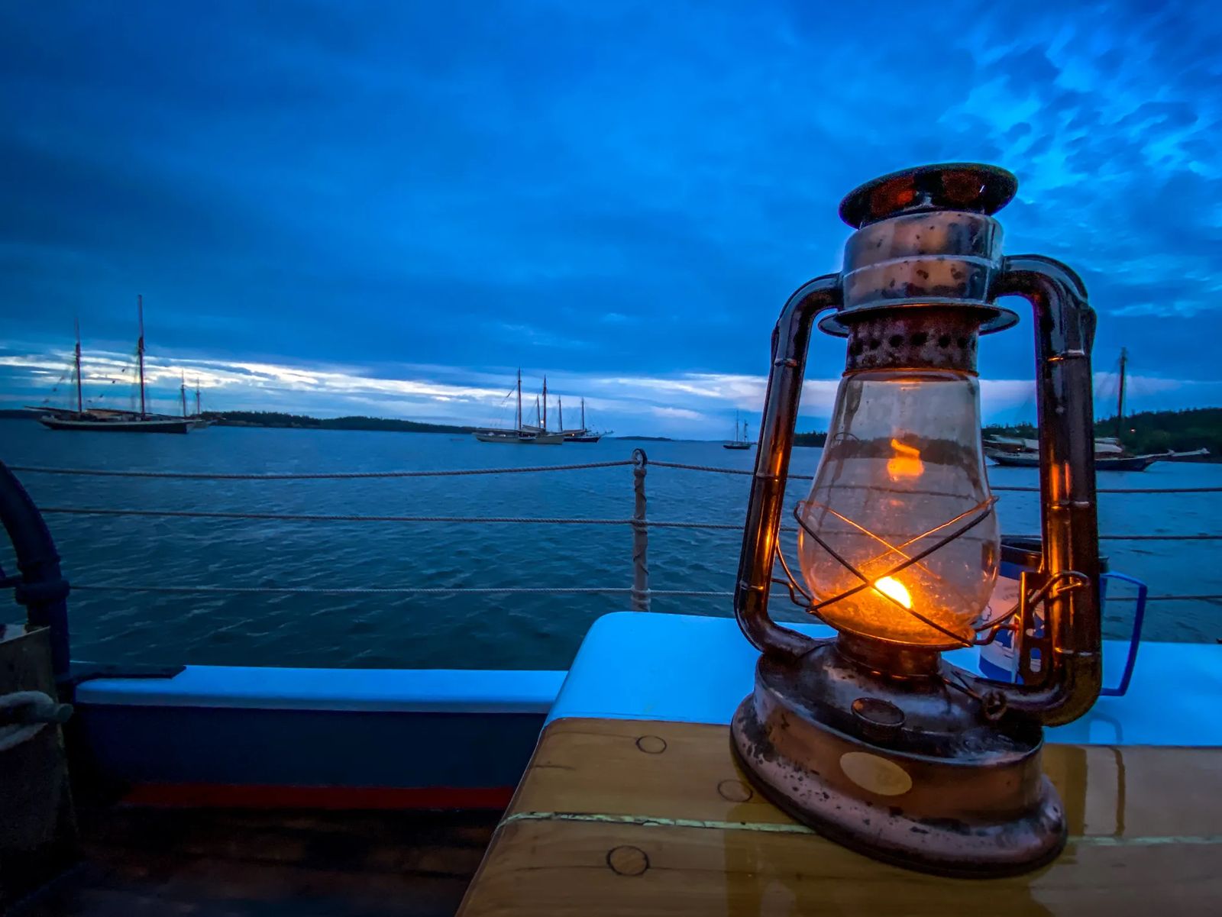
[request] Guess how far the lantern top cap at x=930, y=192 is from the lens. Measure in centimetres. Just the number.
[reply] 27
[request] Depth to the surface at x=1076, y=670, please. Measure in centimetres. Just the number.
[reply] 26
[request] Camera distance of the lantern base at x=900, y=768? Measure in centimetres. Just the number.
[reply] 25
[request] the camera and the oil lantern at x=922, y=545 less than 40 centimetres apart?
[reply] yep
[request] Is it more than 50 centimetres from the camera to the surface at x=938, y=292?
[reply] nope
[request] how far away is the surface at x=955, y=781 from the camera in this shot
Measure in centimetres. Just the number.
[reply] 24
